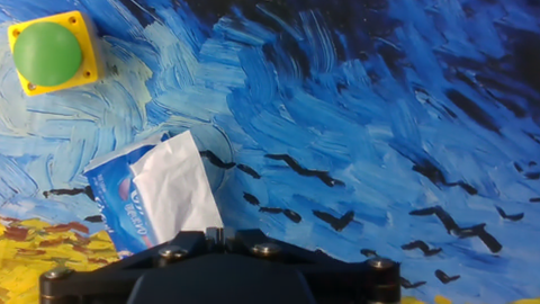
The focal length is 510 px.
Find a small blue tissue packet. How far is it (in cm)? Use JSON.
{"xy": [147, 179], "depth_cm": 50.1}
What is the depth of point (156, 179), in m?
0.502
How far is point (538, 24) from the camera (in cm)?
57.7
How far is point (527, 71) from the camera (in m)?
0.580
